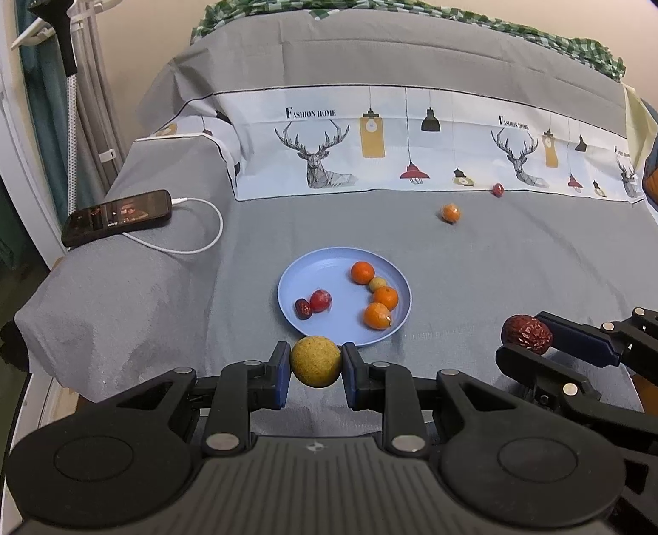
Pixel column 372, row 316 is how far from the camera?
Around 0.431 meters.
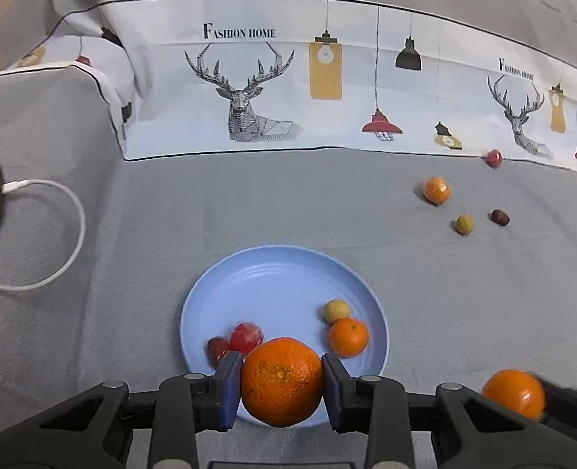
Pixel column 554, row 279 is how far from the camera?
Around 0.451 meters.
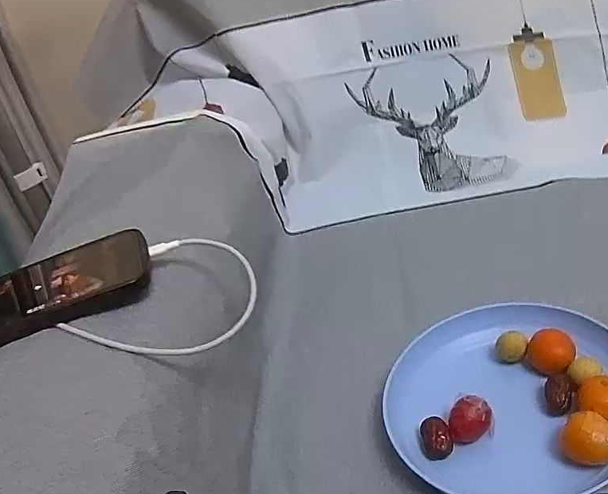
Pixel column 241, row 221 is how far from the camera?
Around 0.540 meters.
